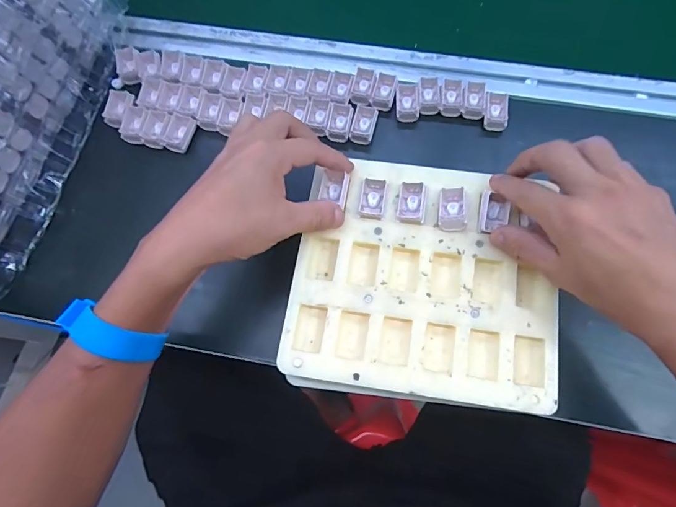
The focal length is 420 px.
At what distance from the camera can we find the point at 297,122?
32.8 centimetres

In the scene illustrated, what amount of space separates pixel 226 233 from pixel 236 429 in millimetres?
294

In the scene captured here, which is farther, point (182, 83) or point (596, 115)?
point (182, 83)

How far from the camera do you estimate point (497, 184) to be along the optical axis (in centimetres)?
31.3

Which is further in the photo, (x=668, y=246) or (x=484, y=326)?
(x=484, y=326)

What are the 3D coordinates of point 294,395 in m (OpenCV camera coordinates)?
(-0.050, 0.166, 0.492)

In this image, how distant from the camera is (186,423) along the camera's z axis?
481 millimetres

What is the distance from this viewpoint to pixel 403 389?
293 millimetres

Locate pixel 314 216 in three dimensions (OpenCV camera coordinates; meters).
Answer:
(-0.017, -0.028, 0.309)

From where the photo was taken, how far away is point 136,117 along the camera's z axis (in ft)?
1.400

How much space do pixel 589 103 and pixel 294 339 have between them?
361 millimetres

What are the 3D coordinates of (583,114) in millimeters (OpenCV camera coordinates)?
(240, -135, 394)

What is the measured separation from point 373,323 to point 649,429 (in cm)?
23.8

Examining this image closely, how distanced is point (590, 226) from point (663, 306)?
2.32 inches

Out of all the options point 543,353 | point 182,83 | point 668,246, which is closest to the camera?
point 668,246

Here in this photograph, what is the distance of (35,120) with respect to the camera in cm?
39.7

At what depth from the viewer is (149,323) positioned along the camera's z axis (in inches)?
10.87

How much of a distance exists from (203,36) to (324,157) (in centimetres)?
26.0

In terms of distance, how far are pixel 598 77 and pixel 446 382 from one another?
35.5cm

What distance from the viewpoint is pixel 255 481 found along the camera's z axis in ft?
1.468

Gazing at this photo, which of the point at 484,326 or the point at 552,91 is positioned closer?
the point at 484,326

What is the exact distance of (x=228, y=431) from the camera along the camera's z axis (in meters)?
0.473

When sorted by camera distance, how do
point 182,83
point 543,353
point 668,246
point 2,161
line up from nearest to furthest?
point 668,246 → point 543,353 → point 2,161 → point 182,83
